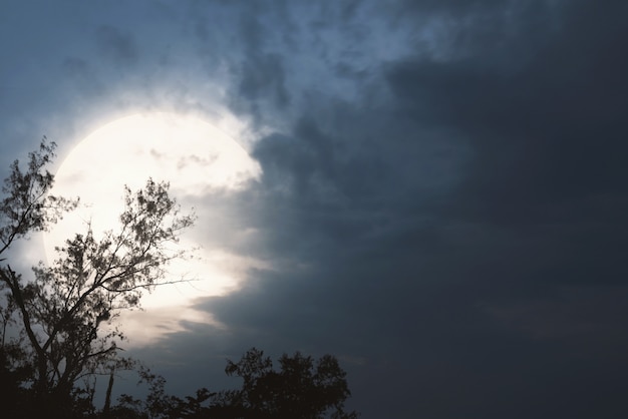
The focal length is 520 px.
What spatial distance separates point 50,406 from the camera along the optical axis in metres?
29.8

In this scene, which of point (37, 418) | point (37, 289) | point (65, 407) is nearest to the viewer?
point (37, 418)

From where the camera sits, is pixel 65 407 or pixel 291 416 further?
pixel 65 407

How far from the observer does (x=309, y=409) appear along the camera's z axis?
24.2m

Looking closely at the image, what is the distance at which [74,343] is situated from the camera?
38.7 metres

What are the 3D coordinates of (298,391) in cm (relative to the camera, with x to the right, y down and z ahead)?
(-73, 851, 2436)

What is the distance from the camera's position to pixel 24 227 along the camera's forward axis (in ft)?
122

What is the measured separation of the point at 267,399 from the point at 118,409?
25.3 metres

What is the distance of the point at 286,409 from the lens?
23.8 metres

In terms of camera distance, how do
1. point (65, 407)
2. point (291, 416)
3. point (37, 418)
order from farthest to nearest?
point (65, 407), point (37, 418), point (291, 416)

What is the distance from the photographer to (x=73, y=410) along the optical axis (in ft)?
119

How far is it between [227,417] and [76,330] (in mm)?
21690

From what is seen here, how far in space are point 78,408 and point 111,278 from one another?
30.9ft

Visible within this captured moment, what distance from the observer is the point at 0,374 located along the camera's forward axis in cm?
2894

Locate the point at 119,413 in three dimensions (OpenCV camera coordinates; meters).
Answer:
(-16.09, 16.93, 43.19)

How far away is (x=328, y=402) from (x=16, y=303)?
2669cm

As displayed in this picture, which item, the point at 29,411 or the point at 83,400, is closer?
the point at 29,411

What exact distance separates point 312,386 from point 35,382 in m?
22.3

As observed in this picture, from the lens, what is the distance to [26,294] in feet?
128

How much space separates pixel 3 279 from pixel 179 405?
66.7ft

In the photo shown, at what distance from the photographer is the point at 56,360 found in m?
37.8

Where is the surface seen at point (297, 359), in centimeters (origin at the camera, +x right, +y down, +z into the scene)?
(-80, 721, 2505)

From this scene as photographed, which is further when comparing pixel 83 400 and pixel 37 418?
pixel 83 400
